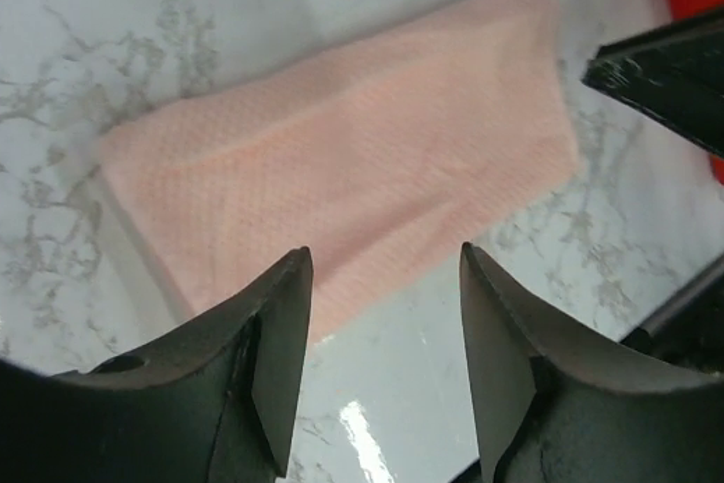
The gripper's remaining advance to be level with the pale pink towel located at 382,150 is 12.4 centimeters.
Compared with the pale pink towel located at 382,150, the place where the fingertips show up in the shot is lower.
